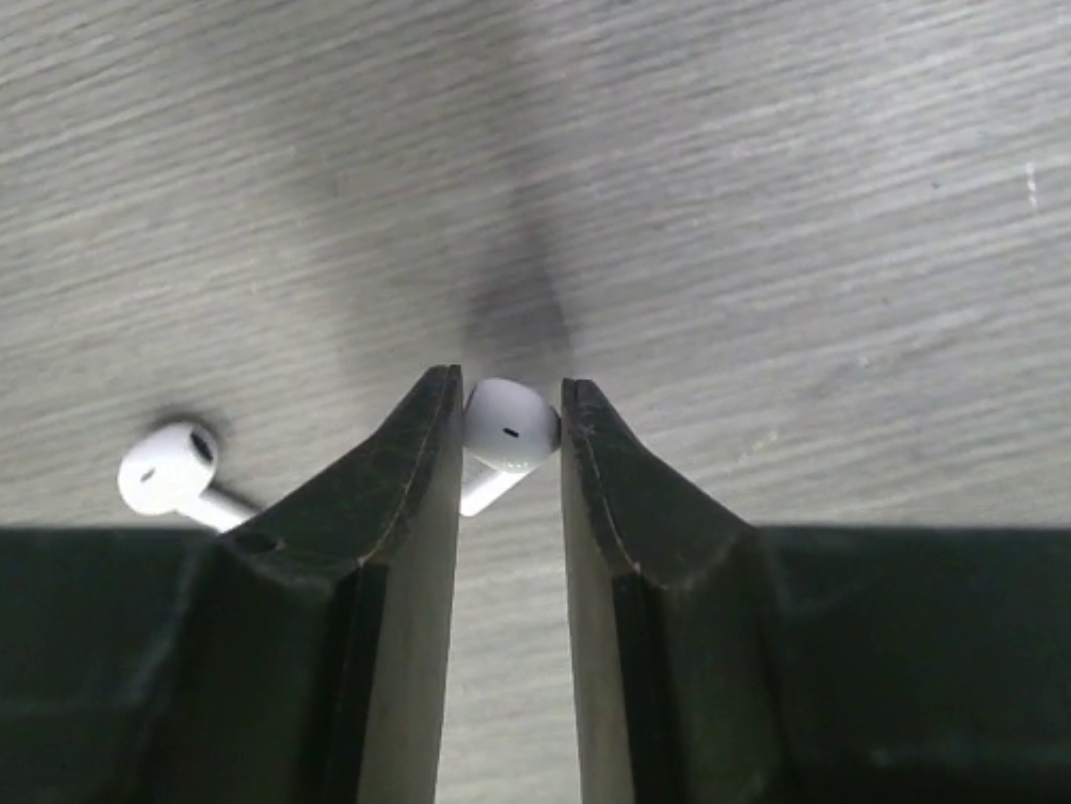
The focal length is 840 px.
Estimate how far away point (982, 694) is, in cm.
3.0
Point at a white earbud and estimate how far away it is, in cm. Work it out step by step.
Location: (169, 468)
Edge pixels: (136, 510), (213, 469)
Span in the image = √((213 - 136)² + (510 - 469)²) = 87 px
Actual span ≈ 1.6 cm
Depth = focal length × actual span / span in the image = 840 × 1.6 / 87 = 15.4 cm
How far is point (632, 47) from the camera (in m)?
0.13
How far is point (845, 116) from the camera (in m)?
0.13
